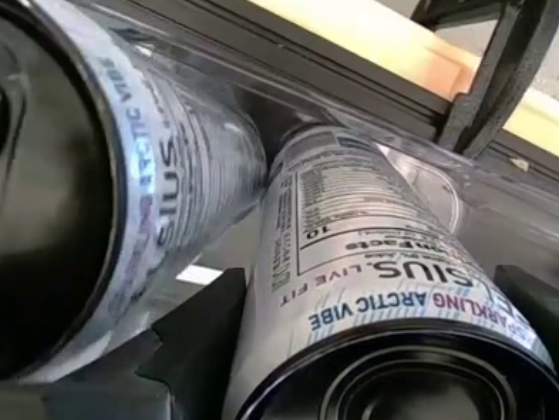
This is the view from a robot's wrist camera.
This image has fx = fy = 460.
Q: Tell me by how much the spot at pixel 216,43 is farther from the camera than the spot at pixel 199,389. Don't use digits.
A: Twelve centimetres
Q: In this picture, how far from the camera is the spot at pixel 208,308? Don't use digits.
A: Eight centimetres
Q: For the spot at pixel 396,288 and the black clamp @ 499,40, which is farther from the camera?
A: The black clamp @ 499,40
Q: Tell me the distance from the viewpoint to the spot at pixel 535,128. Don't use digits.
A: Twenty centimetres
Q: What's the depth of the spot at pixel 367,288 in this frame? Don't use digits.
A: Seven centimetres
